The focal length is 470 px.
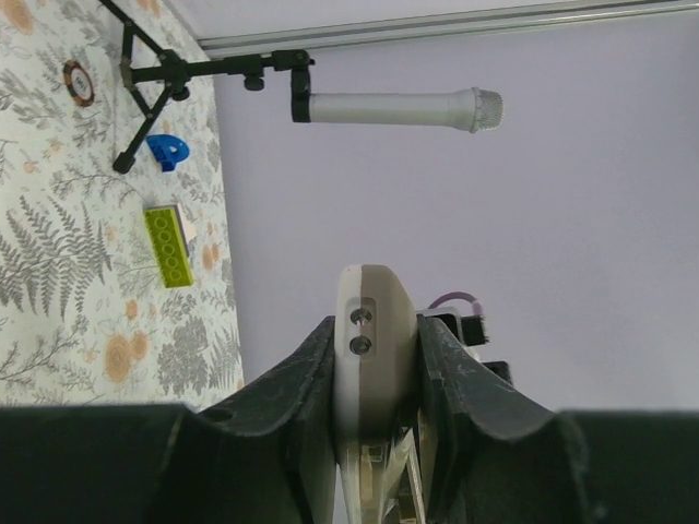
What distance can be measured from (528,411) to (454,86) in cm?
86.5

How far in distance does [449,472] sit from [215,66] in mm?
533

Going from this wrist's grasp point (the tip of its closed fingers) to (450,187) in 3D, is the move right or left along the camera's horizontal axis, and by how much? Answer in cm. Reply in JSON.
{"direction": "right", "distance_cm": 17.3}

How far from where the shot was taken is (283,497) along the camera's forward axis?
6.2 cm

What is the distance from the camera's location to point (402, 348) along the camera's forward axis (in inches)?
4.50

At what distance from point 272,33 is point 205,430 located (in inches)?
36.27

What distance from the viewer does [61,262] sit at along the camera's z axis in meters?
0.407

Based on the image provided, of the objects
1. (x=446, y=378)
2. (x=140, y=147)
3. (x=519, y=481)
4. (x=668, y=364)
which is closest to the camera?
(x=519, y=481)

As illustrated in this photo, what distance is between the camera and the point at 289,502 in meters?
0.065

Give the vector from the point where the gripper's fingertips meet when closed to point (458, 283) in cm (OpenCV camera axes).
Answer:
(18.5, 1.8, 68.3)

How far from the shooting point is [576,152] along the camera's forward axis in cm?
82.2

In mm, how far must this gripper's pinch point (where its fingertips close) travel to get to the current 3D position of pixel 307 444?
79

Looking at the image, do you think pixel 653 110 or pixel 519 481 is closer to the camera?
pixel 519 481

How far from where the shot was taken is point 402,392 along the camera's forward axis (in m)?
0.111

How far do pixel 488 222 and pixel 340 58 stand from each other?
15.93 inches

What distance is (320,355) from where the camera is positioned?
10.8 cm

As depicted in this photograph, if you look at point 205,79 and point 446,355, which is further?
point 205,79

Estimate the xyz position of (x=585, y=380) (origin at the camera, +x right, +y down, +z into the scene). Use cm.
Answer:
(42.5, 21.3, 80.3)

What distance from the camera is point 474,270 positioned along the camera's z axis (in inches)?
32.66

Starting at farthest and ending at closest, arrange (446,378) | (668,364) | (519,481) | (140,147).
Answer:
(668,364)
(140,147)
(446,378)
(519,481)

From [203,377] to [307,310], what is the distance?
0.778 ft

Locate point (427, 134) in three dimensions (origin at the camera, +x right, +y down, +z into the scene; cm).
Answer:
(14.4, -23.2, 85.0)

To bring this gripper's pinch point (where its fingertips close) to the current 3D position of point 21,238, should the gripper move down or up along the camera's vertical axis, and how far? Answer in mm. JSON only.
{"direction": "up", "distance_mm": 38}

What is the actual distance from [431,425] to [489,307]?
2.502 ft

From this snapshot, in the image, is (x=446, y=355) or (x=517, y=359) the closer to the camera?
(x=446, y=355)

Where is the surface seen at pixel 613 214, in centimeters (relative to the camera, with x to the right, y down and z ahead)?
(47.8, -8.6, 80.9)

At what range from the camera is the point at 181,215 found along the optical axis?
0.618 m
